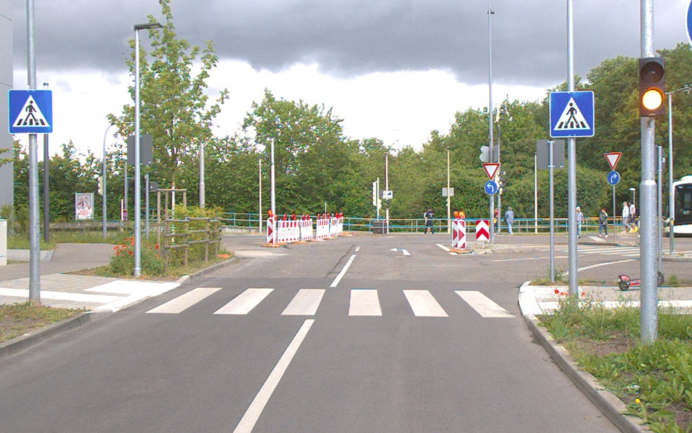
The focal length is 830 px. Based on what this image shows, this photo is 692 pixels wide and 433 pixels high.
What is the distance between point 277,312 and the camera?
12594mm

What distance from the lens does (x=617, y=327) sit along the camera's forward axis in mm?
10176

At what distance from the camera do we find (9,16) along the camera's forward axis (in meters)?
37.0

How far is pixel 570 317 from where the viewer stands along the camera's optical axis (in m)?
10.9

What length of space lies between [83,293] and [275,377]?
750 cm

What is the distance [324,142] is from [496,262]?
43.3m

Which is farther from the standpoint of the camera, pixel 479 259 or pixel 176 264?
pixel 479 259

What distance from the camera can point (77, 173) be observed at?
7004cm

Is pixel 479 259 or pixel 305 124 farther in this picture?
pixel 305 124

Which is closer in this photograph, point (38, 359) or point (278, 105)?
point (38, 359)

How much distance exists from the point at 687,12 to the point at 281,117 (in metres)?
63.8

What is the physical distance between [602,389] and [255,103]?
66837 millimetres

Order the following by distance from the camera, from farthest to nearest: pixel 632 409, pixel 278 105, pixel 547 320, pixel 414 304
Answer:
pixel 278 105
pixel 414 304
pixel 547 320
pixel 632 409

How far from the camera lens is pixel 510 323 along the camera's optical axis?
1160 centimetres

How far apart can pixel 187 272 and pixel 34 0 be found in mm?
7969

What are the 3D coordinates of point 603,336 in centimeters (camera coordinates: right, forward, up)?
(304, 965, -135)

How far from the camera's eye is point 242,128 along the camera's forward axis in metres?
70.1

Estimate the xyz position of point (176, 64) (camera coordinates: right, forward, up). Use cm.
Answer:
(-450, 2223, 384)

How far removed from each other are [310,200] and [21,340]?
5797 centimetres

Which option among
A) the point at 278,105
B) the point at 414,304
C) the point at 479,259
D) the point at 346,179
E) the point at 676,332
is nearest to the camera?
the point at 676,332

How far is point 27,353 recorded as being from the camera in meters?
9.05

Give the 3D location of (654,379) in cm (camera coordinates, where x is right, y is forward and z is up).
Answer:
(262, 693, -132)

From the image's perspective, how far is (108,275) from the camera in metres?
17.7
